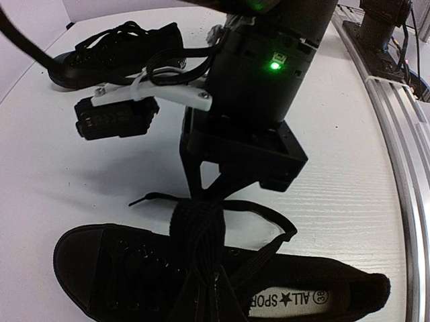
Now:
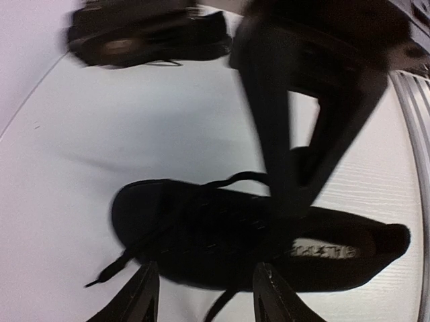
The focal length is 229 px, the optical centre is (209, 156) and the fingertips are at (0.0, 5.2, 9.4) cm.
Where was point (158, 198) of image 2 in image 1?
[100, 247]
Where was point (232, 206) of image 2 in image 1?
[177, 258]
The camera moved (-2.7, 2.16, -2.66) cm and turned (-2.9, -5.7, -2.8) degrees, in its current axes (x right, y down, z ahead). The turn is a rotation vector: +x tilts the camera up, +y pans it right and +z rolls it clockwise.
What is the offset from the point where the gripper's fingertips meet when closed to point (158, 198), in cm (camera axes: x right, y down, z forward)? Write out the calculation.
In image 1: (100, 247)
Lens distortion: too large to triangulate
Depth by eye ~ 18.5 cm
Right of the camera = (x - centre x) * depth / focal length = (158 - 209) * 18.5 / 229 = -4.1 cm
Down from the camera = (y - centre y) * depth / focal length = (198 - 156) * 18.5 / 229 = 3.4 cm
From the fingertips = (right, down, depth) - fingertips = (-4.1, 3.4, 18.5) - (0.0, 5.2, 9.4) = (-4.1, -1.8, 9.1) cm
Between the fingers? no
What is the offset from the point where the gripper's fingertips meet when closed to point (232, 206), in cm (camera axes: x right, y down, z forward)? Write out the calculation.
In image 1: (177, 258)
Lens distortion: too large to triangulate
Depth by eye ~ 17.2 cm
Right of the camera = (x - centre x) * depth / focal length = (232 - 209) * 17.2 / 229 = 1.7 cm
Down from the camera = (y - centre y) * depth / focal length = (206 - 156) * 17.2 / 229 = 3.8 cm
From the fingertips = (right, down, depth) - fingertips = (1.7, 3.8, 17.2) - (0.0, 5.2, 9.4) = (1.7, -1.4, 7.8) cm
Between the fingers? no
